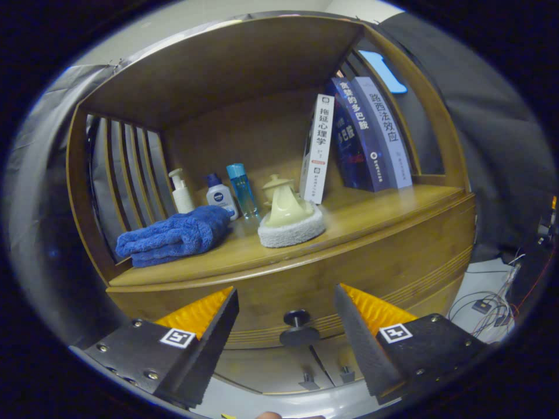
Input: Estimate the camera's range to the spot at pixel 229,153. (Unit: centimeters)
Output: The camera is 49.6 centimeters from the spot at pixel 229,153.
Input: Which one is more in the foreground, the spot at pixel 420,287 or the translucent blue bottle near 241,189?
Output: I'd say the spot at pixel 420,287.
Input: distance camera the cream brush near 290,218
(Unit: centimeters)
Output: Maybe 18.9 centimeters.
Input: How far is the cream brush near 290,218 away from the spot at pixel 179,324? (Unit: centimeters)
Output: They're about 14.6 centimeters apart.
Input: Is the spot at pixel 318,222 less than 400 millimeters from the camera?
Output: yep
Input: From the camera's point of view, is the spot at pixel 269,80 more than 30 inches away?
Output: nope
